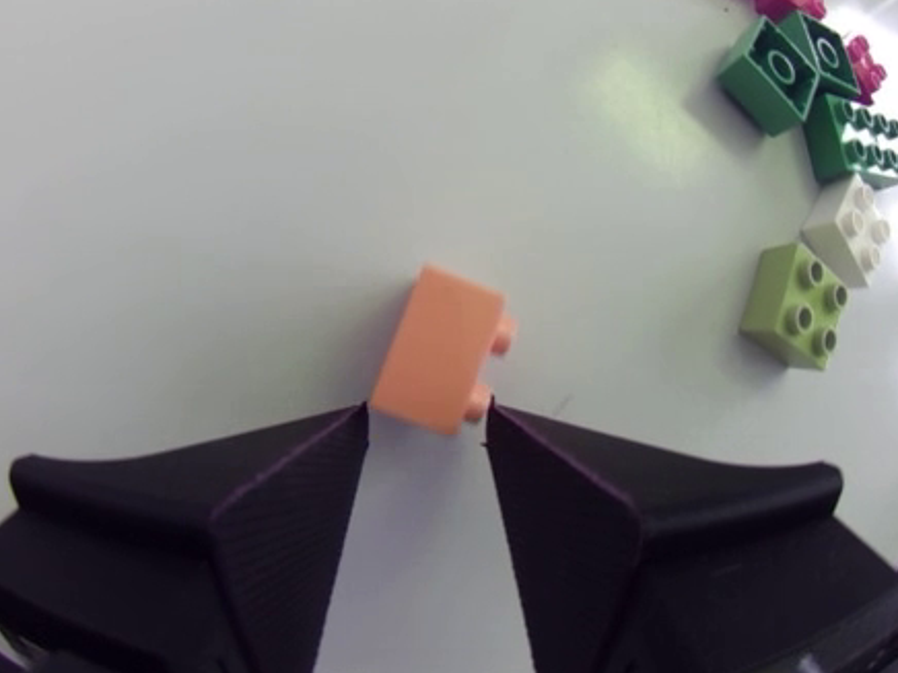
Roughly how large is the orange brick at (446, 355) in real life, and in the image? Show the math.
True span ≈ 3.1 cm
Opposite edges: (419, 425), (474, 283)
Span in the image = sqrt((474 - 419)^2 + (425 - 283)^2) = 152 px
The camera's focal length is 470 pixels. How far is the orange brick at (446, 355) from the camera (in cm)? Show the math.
Distance = focal length * true span / span in the image = 470 * 3.1 / 152 = 9.6 cm
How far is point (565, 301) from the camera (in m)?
0.127
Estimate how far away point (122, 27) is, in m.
0.129
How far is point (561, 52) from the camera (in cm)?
13.2
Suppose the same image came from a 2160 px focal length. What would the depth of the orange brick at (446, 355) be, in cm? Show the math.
Distance = focal length * true span / span in the image = 2160 * 3.1 / 152 = 44.1 cm
